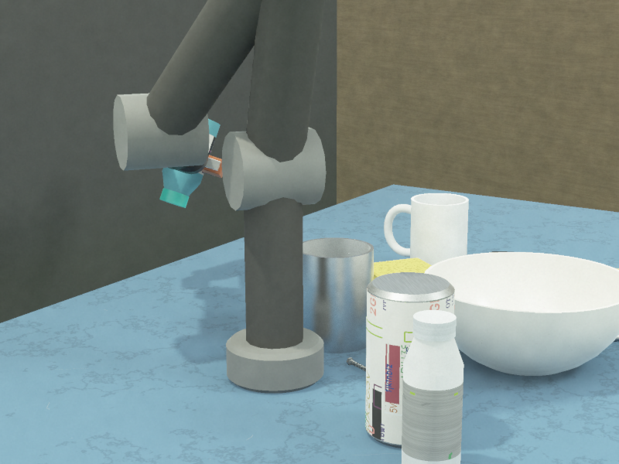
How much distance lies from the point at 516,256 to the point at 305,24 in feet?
1.22

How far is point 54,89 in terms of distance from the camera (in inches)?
50.38

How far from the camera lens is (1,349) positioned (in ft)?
3.37

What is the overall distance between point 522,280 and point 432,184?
3588 millimetres

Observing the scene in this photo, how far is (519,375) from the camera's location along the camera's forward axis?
3.152 ft

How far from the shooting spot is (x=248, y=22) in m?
0.84

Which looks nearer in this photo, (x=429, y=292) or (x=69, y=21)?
(x=429, y=292)

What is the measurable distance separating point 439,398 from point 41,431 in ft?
1.04

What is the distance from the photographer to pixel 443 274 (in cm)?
103.9

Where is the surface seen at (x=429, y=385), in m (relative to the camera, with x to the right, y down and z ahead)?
(0.083, 0.106, 0.751)

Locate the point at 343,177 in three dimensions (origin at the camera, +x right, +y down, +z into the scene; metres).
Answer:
(0.161, -0.256, 5.080)

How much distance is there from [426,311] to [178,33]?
796 millimetres

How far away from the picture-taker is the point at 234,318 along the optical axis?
1.12 meters

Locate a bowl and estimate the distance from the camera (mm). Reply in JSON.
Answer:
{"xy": [532, 291], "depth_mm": 1066}

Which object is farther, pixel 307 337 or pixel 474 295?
pixel 474 295

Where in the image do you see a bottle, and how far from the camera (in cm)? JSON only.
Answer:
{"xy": [432, 392], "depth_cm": 75.1}

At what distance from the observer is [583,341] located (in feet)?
2.98

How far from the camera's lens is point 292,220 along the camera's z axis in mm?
906
